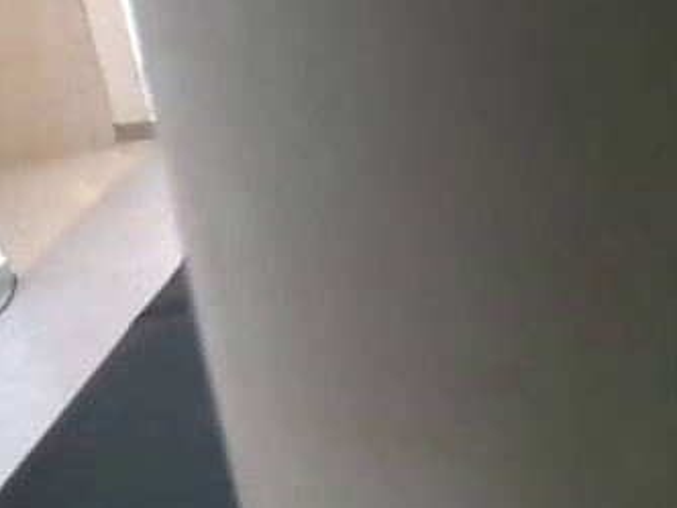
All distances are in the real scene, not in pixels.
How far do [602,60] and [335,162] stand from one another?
1.4 cm

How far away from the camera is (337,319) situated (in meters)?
0.05

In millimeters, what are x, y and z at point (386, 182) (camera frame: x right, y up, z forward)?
(2, 4, 42)

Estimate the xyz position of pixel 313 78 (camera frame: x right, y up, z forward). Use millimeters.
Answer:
(-1, 9, 42)

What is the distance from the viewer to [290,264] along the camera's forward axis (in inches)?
1.81

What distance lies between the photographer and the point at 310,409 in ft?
0.16

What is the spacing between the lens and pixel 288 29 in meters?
0.04

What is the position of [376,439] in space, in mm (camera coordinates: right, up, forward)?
(2, -11, 47)

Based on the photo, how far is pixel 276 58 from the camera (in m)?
0.04

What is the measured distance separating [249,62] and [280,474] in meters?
0.03

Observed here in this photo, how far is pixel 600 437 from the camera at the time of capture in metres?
0.04

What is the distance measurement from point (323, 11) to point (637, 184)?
0.02 metres

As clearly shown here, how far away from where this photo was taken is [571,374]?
42 millimetres

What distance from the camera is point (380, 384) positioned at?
0.05 metres

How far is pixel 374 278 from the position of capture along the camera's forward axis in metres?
0.04

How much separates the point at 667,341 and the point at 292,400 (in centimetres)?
2.2
